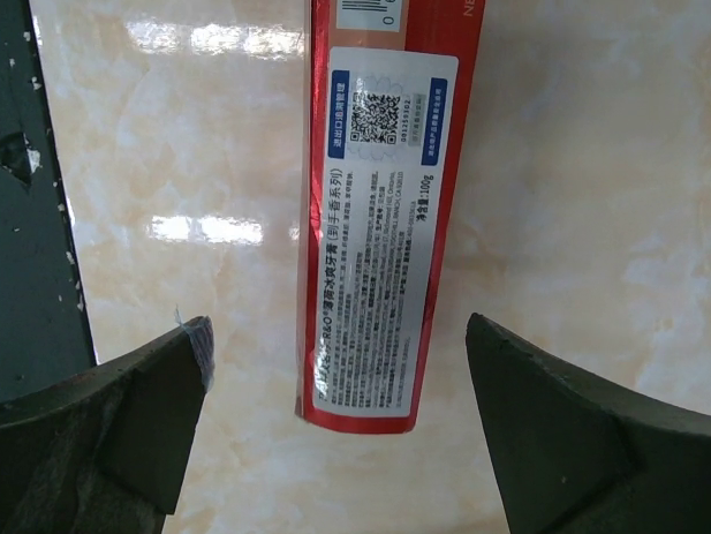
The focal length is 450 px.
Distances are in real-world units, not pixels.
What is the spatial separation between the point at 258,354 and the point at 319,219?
10.0 centimetres

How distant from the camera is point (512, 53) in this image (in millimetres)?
161

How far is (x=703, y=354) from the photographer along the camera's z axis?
209mm

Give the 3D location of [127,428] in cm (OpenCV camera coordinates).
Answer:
(-4.6, 3.2, 8.9)

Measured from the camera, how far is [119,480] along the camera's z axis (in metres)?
0.086

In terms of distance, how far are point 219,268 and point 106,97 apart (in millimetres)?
79

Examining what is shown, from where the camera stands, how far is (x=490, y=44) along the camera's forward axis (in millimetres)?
160

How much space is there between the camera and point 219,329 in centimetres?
20.9

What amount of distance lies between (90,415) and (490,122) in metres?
0.157

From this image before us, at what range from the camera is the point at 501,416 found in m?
0.117

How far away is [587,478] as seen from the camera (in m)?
0.077

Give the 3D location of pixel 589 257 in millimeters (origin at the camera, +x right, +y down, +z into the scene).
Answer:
(99, -4, 192)

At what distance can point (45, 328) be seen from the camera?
0.208m

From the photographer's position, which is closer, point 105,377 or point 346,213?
point 105,377

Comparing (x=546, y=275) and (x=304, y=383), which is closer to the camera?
(x=304, y=383)

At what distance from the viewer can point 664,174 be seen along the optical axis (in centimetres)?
17.7

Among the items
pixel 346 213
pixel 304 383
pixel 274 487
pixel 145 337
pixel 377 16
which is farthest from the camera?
pixel 274 487

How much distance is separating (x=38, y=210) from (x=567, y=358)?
24.3 cm

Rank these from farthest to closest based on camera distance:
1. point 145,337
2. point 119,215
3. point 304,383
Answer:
point 145,337 > point 119,215 > point 304,383

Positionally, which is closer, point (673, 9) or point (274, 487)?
point (673, 9)

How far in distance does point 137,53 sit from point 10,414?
140 mm

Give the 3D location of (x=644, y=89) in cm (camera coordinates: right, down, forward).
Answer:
(10.6, -6.5, 16.5)

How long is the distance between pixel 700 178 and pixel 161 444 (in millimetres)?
210
